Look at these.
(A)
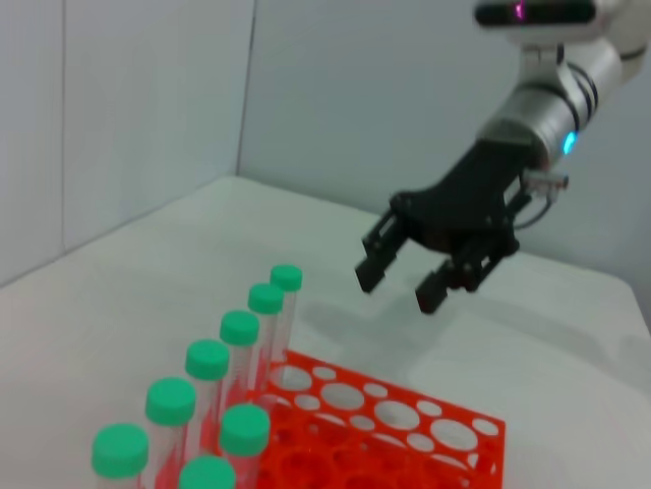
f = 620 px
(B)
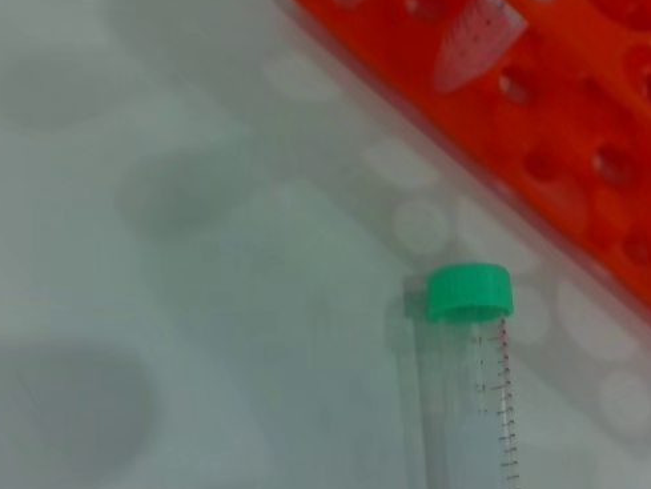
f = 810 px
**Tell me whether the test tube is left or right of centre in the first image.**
Left.

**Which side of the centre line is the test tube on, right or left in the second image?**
Right.

